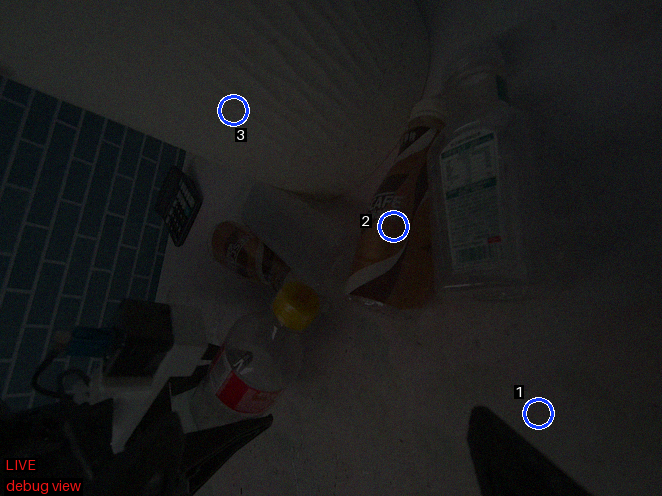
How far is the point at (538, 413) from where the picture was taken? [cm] 17.2
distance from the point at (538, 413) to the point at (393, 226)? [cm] 13.5
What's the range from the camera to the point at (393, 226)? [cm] 20.0
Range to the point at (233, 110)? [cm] 20.1
